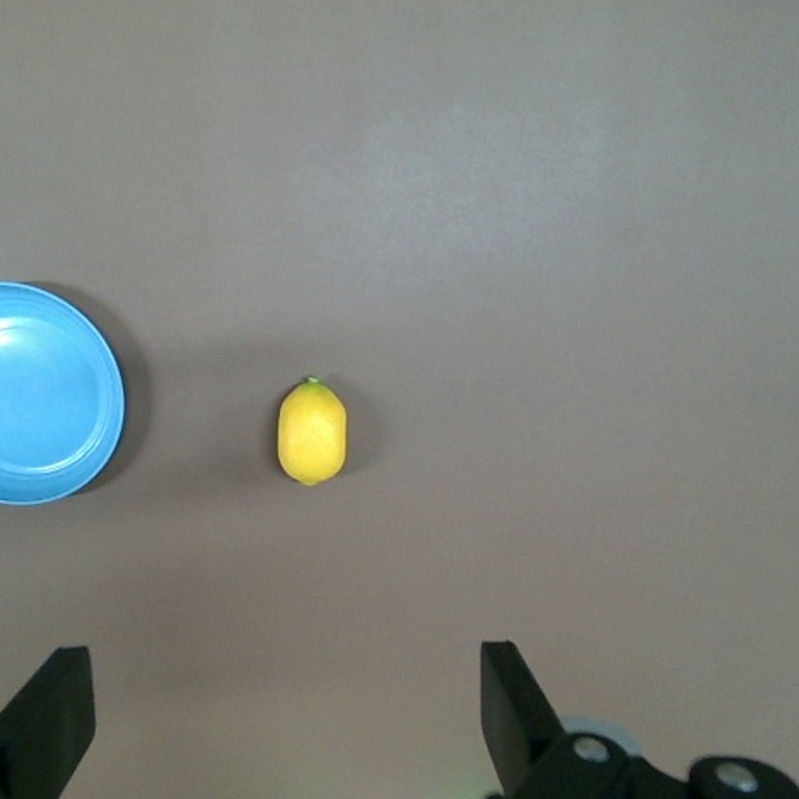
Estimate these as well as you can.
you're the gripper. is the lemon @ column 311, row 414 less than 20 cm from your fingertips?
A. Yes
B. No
B. No
